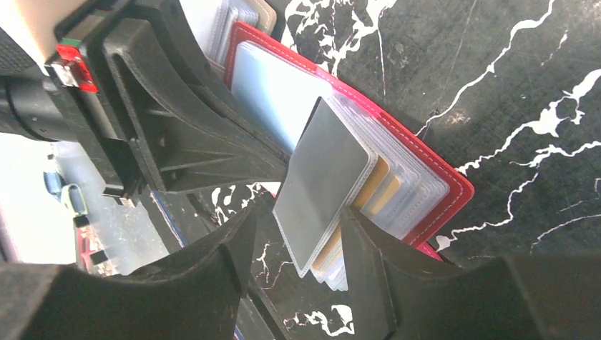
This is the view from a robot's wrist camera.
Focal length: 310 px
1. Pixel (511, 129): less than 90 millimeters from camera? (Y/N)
N
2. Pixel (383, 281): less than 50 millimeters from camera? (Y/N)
N
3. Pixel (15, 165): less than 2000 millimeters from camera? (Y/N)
Y
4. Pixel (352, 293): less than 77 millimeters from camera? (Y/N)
N
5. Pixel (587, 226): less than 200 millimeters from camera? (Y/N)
Y
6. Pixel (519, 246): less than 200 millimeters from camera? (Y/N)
Y
